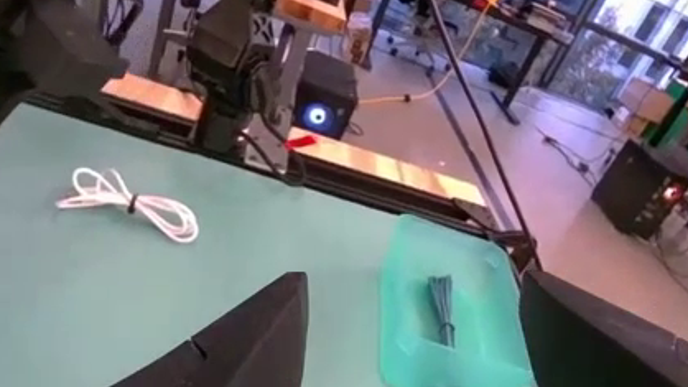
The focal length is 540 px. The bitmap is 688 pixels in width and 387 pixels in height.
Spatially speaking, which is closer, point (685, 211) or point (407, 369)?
point (407, 369)

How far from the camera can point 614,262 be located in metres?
2.806

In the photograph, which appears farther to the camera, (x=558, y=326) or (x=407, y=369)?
(x=407, y=369)

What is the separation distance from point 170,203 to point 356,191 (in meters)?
0.239

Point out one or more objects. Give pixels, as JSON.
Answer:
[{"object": "grey-teal cable", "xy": [445, 307]}]

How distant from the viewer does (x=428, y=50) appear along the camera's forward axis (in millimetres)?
4360

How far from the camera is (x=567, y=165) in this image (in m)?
3.893

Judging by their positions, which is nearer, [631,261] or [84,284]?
[84,284]

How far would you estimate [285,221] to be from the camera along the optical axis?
0.579 meters

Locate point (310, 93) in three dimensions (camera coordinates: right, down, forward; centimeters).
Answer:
(-12.2, -37.3, 201.1)

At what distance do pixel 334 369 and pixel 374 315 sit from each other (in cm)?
8.5

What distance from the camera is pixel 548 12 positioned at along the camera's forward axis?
3881 mm

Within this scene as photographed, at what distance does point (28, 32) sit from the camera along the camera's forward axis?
31.2 cm

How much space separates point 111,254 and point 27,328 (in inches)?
3.71

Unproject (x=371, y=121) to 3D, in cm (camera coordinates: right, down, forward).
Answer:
(16.5, -42.5, 315.5)

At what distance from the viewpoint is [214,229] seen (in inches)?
20.63

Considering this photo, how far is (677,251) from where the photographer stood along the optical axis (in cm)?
319.5

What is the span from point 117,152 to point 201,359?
54.6cm
